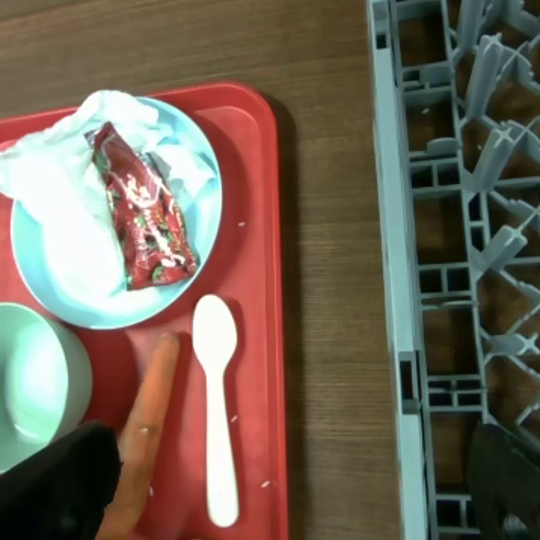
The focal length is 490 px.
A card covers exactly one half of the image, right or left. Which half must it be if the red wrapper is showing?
Right.

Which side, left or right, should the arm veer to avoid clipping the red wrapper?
Right.

